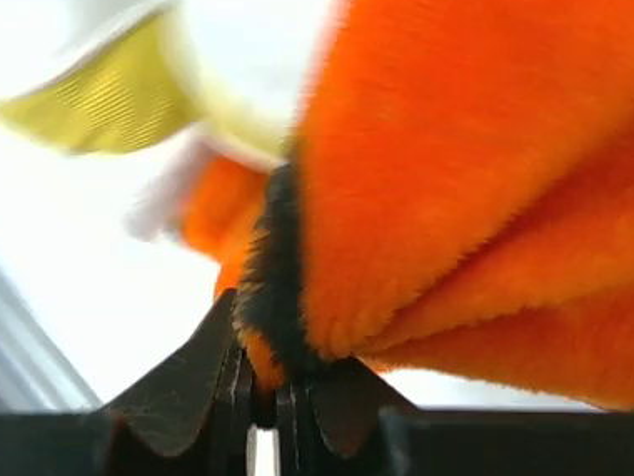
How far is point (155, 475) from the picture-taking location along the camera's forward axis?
0.138 feet

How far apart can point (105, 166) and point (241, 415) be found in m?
0.278

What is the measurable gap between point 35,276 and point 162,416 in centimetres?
35.2

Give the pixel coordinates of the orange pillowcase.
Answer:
(554, 99)

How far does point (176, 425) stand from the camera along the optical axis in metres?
0.073

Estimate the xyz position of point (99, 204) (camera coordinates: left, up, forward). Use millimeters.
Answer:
(118, 18, 349)

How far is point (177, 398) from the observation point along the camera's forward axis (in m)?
0.083

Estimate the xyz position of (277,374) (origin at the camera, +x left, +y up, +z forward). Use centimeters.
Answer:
(0.6, -2.1, 10.1)

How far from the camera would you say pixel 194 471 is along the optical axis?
0.149 feet

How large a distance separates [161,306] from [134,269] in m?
0.025

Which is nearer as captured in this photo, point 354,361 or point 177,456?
point 177,456

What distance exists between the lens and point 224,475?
0.068 m

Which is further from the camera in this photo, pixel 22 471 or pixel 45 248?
pixel 45 248

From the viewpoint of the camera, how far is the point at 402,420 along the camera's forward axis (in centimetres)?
3.4

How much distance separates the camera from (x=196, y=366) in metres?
0.096

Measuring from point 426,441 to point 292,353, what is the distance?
68 mm

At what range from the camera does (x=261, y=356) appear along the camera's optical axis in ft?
0.331

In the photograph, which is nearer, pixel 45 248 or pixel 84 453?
pixel 84 453
